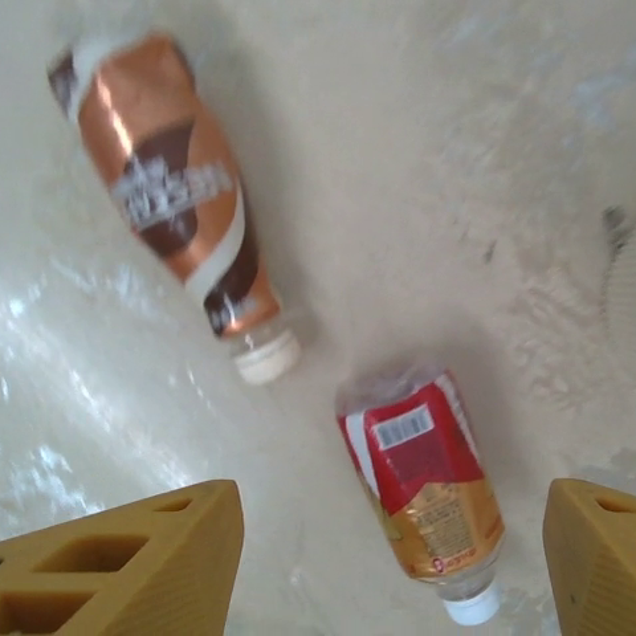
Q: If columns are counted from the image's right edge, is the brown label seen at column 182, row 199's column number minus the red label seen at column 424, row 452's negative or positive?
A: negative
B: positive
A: B
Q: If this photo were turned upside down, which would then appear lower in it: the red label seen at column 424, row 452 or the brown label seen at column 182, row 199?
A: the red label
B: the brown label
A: B
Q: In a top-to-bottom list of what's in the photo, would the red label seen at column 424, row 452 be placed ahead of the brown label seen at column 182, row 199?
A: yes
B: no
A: B
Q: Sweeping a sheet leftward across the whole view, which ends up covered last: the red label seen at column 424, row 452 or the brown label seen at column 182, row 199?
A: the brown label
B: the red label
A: A
